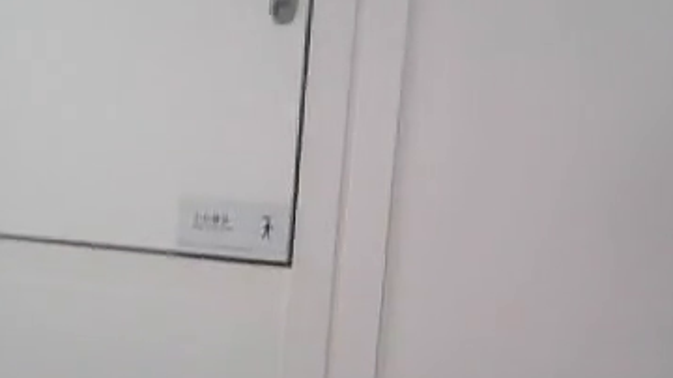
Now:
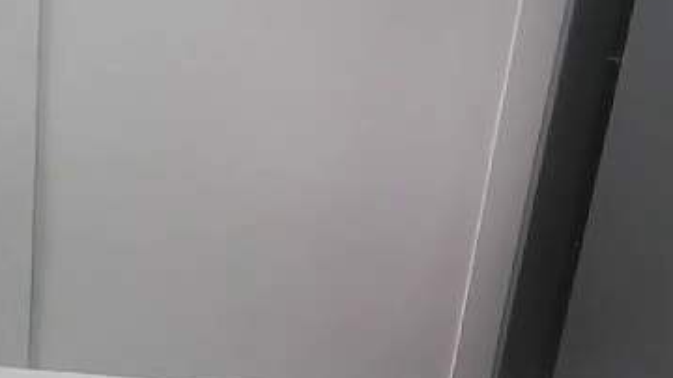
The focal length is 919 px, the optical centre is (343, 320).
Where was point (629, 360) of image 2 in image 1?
out of view
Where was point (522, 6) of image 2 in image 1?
out of view
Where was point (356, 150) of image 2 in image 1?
out of view
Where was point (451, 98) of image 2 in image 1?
out of view
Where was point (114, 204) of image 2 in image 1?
out of view
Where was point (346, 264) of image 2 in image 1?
out of view
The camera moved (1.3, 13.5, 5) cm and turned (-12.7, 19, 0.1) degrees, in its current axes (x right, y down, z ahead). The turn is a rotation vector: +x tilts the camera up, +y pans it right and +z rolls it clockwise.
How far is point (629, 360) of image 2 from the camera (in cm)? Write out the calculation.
Match in image 1: out of view, so can't triangulate
Depth by eye ≈ 103.5 cm
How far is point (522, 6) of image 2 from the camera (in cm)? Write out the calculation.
Match in image 1: out of view, so can't triangulate
Depth by eye ≈ 92.4 cm
